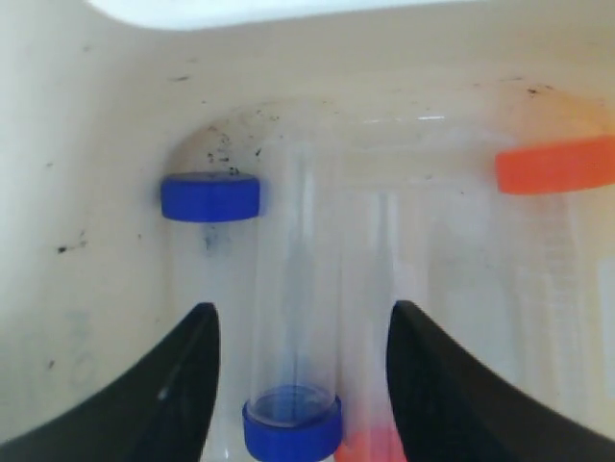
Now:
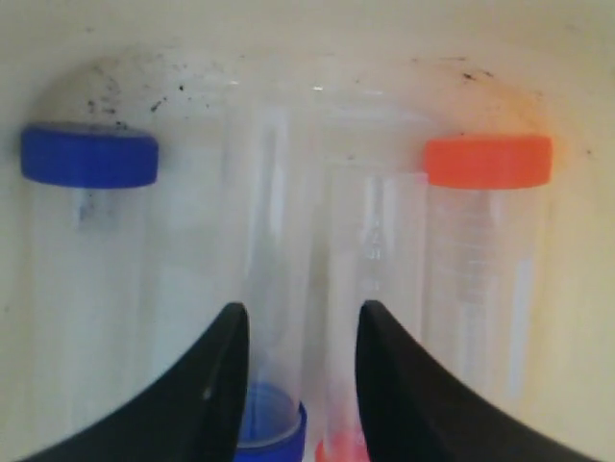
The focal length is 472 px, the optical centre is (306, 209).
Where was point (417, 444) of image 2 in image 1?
on the gripper
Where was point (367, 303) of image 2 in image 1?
on the gripper
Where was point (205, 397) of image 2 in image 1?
on the gripper
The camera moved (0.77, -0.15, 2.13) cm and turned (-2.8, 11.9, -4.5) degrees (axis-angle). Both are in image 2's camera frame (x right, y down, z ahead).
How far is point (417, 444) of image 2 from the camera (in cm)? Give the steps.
Same point in image 1: it moves with the camera, so can't triangulate
Estimated depth ≈ 6.4 cm
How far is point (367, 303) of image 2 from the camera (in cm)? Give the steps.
Same point in image 1: it moves with the camera, so can't triangulate
Estimated depth ≈ 11.3 cm
